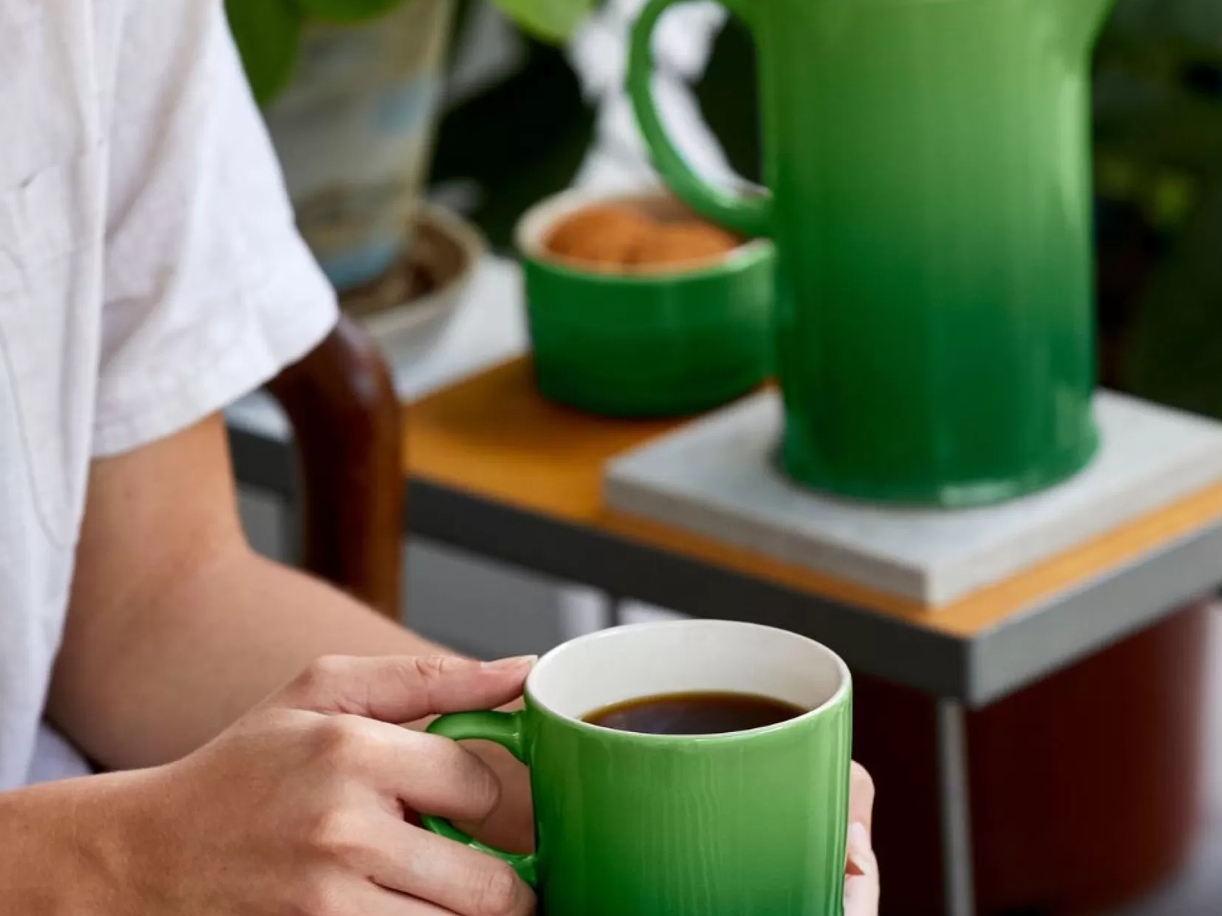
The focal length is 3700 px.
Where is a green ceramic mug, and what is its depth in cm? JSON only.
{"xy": [683, 831], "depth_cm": 90.4}
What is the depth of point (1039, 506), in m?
1.256
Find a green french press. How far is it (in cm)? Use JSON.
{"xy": [920, 170], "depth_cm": 122.1}
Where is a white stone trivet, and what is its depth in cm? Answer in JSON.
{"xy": [902, 537], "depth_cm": 124.2}
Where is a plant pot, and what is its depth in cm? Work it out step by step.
Location: (1048, 783)
Edge pixels: (879, 852), (1200, 717)
Size in pixels = √((1200 - 879)² + (852 - 717)²) = 348 px
True size ≈ 16.7 cm
Distance from the camera = focal length · true size / size in pixels = 3700 · 16.7 / 348 = 177.6 cm
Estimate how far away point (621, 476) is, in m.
1.304
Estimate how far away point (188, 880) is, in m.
0.936
